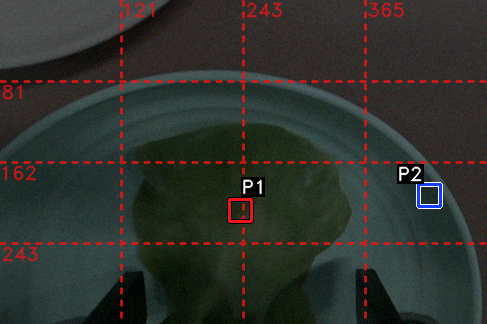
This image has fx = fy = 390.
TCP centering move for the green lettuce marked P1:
Left: 0.2 cm, up: 3.8 cm
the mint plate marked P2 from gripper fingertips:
8.1 cm
